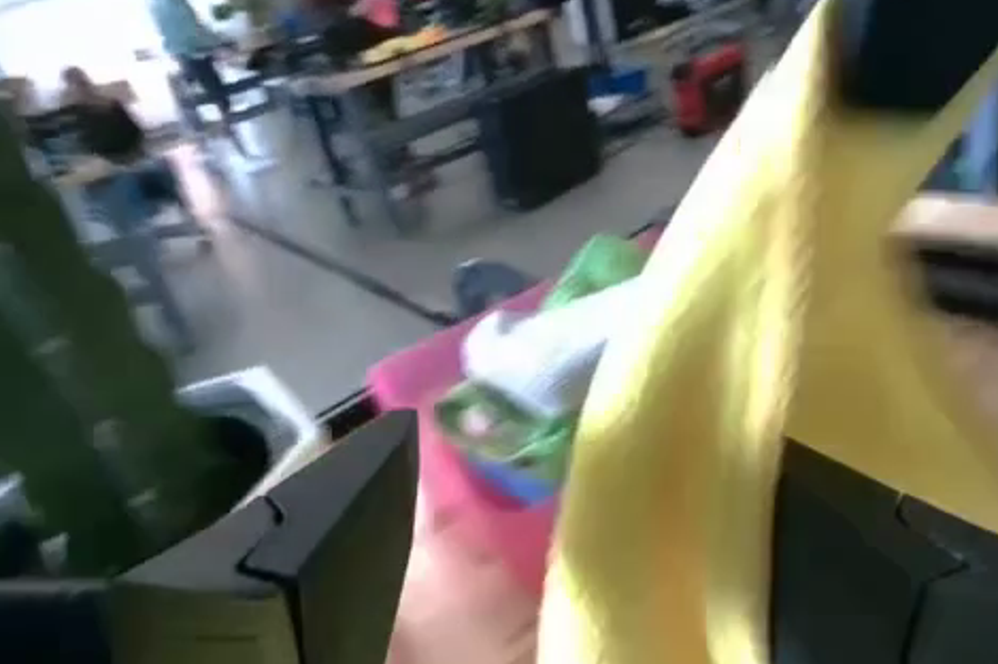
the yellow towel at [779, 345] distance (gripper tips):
38 mm
